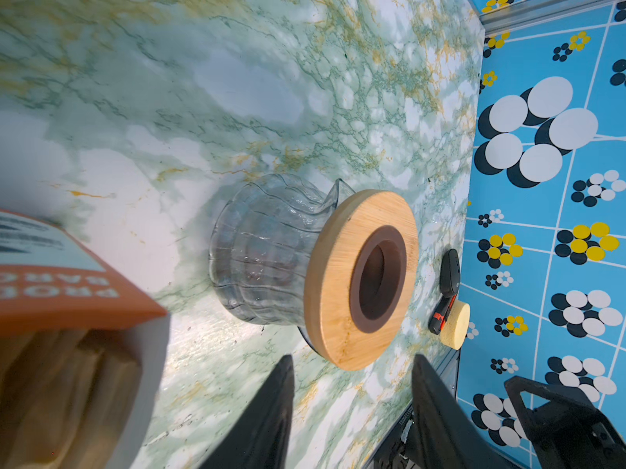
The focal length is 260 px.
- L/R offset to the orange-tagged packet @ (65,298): left: 63 millimetres
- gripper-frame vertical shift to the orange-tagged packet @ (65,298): up: 46 millimetres
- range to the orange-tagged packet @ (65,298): 59 millimetres
